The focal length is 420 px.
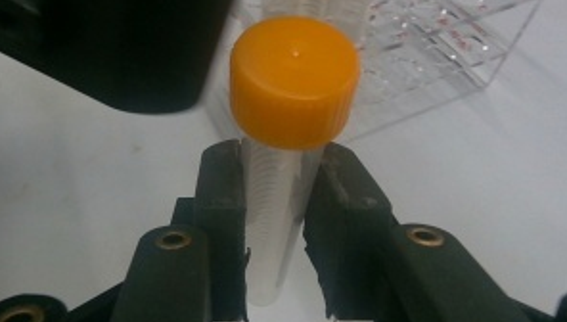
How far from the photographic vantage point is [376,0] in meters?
0.226

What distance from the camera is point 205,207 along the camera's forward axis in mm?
73

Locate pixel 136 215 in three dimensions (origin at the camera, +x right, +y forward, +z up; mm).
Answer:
(-80, 220, -30)

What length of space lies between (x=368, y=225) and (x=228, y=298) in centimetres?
2.9

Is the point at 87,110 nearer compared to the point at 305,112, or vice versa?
the point at 305,112

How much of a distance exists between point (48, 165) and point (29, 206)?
2.8 cm

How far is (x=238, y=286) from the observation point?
0.250ft

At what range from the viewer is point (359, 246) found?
0.254 feet

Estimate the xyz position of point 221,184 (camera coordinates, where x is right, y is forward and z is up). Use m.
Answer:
(-0.012, 0.079, -0.005)

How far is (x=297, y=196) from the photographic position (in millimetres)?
83

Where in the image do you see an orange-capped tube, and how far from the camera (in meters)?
(290, 131), 0.058 meters

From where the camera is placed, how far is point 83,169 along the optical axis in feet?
0.774

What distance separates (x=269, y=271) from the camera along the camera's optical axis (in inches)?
3.80

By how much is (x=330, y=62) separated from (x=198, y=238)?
36 mm

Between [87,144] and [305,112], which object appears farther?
[87,144]

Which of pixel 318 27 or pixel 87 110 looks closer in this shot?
pixel 318 27

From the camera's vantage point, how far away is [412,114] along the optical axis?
26.9 cm

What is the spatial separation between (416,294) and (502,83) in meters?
0.269
